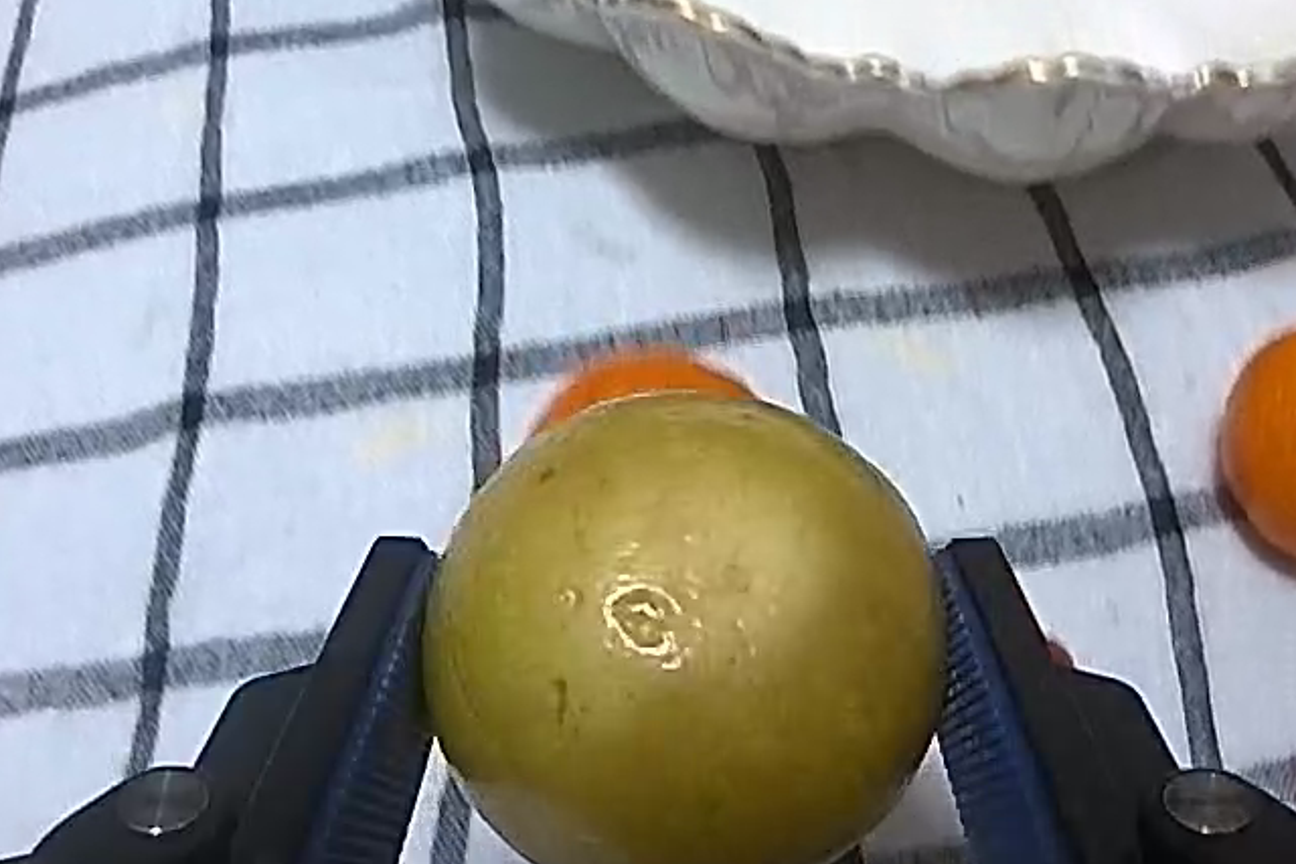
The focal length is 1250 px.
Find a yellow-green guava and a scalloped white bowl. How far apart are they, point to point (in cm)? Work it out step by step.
Yellow-green guava: at (683, 650), depth: about 8.7 cm
Scalloped white bowl: at (981, 98), depth: about 19.5 cm
Gap across the image: about 7.2 cm
Depth gap = 19.5 - 8.7 = 10.8 cm
Straight-line distance = sqrt(gap across the image^2 + depth gap^2) = sqrt(7.2^2 + 10.8^2) = 13.0 cm
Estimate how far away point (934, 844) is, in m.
0.178
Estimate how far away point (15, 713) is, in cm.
19.4
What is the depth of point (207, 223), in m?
0.263
